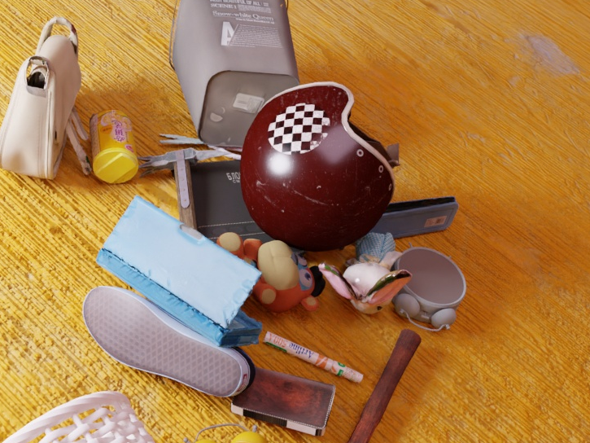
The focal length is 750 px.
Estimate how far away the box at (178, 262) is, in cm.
95.7
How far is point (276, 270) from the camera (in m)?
1.007
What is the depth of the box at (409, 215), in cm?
124.5
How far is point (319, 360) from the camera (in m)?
1.024
